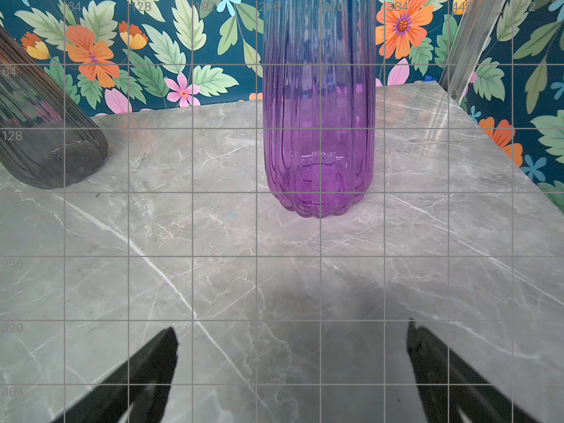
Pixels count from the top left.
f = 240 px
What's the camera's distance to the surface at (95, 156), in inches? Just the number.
12.3

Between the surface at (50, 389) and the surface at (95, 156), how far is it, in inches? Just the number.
9.6

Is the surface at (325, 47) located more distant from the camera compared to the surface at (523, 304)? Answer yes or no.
No.

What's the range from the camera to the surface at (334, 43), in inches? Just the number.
5.5

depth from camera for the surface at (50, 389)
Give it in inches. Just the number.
6.7

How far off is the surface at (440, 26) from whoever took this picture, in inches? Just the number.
13.6

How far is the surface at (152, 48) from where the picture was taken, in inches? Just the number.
14.3

